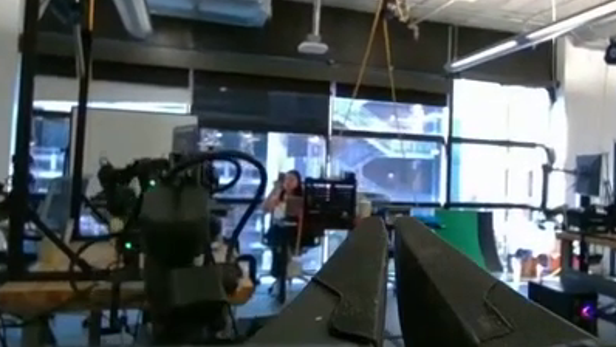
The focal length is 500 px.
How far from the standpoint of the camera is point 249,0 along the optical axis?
12.131 ft

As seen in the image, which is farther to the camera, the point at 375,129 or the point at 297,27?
the point at 297,27

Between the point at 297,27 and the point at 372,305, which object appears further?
the point at 297,27

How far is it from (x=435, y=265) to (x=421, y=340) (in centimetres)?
1.4

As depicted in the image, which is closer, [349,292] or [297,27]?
[349,292]

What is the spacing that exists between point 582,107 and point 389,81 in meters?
1.46

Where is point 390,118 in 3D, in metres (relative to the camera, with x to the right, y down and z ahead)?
(0.605, -0.399, 3.599)

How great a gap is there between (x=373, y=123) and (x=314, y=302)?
11.677ft

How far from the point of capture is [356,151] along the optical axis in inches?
137.86

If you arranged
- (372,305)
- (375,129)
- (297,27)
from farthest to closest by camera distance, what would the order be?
(297,27) > (375,129) > (372,305)

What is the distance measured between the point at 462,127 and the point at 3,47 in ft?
9.73

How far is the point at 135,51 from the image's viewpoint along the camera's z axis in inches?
145.21

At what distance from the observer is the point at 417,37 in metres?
3.97

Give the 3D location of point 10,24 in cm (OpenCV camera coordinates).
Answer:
(-175.7, -88.7, 309.6)

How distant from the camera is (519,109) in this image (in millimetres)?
3666

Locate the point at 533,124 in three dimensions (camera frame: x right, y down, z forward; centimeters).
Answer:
(169.9, -36.7, 363.4)

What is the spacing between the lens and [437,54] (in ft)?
12.91

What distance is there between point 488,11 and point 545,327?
13.255 ft

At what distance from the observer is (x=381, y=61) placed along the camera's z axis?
3859 mm

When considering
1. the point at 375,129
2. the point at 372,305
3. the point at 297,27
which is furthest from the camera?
the point at 297,27

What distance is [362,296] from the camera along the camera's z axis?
2.73 inches

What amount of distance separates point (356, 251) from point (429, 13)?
4.01 metres

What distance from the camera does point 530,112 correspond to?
366.4 cm
